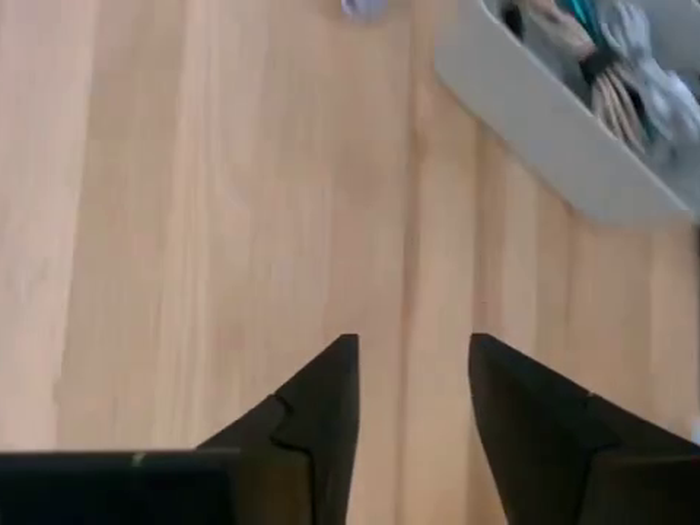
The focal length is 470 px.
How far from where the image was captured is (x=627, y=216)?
11.36 inches

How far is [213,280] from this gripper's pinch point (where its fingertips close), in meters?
0.191

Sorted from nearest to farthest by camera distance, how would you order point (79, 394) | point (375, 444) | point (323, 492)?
point (323, 492) < point (79, 394) < point (375, 444)

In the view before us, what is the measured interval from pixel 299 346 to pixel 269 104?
148mm

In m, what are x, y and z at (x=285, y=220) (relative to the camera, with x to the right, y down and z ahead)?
(-0.039, -0.025, 0.286)

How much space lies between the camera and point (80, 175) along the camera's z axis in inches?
10.49

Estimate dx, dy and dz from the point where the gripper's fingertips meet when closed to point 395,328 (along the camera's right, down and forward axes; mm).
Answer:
(14, 21, 185)

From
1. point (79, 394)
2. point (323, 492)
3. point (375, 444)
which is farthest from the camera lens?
point (375, 444)

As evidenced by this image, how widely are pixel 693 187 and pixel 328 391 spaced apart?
33.0 centimetres

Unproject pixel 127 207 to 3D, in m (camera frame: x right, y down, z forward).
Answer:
(-0.125, -0.031, 0.270)

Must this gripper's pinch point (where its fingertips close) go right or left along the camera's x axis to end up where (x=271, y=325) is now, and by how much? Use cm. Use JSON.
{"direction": "left", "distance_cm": 6.0}

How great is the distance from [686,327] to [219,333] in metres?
0.329

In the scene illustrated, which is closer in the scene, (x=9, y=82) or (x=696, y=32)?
(x=9, y=82)

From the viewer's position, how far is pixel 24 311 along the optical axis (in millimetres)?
255

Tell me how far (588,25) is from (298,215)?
0.758 ft

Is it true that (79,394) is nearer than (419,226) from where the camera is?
Yes

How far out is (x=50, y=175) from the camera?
0.865 ft

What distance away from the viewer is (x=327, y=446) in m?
0.066

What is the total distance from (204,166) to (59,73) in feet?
0.305

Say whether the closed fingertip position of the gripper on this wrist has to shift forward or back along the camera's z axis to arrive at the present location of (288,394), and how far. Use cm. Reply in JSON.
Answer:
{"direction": "back", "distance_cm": 3.4}

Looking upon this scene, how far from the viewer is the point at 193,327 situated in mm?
271

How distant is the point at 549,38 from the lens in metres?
0.318

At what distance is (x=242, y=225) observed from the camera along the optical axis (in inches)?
11.07

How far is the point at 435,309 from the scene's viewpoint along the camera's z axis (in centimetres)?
30.0

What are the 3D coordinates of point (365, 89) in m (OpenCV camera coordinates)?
(0.010, -0.111, 0.303)

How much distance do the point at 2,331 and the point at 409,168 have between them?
0.810 ft

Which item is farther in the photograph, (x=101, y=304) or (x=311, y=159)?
(x=311, y=159)
